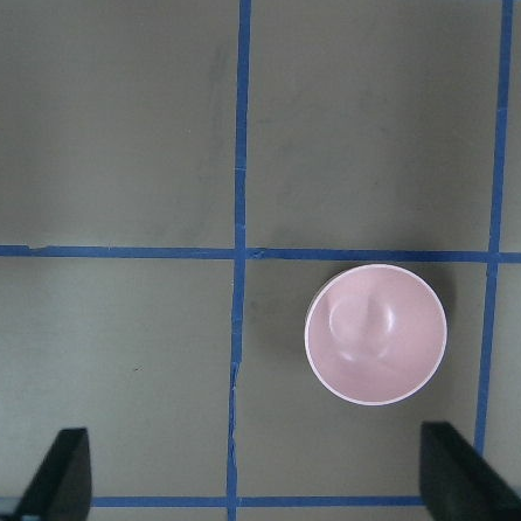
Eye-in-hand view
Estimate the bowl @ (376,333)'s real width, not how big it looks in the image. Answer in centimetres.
~11.8 cm.
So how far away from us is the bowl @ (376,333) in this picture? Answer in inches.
~19.7 in.
